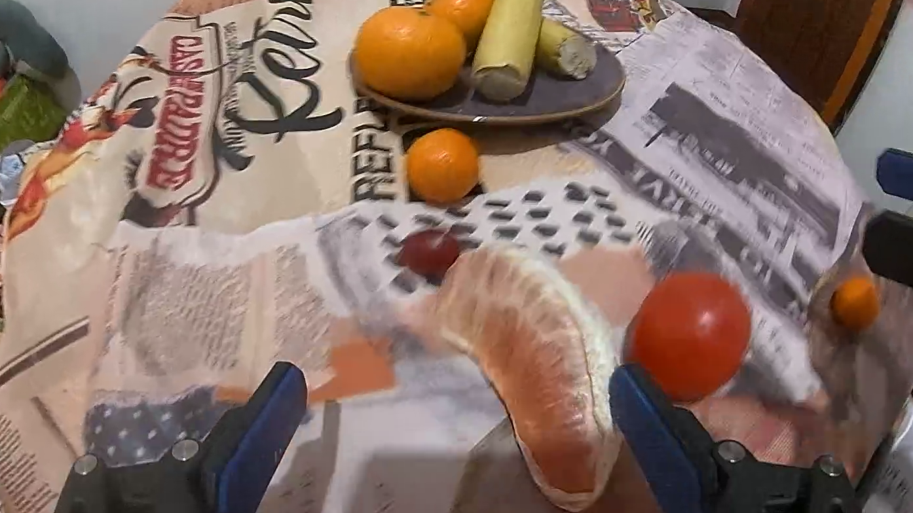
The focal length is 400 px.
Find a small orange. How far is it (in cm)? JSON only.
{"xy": [444, 157], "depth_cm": 18.7}
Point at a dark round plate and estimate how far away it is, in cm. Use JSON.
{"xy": [549, 97], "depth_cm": 24.5}
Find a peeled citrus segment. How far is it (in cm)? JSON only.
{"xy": [506, 307], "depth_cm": 14.4}
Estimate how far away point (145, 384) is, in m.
0.135
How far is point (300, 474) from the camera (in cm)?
11.8
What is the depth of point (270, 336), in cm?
16.1
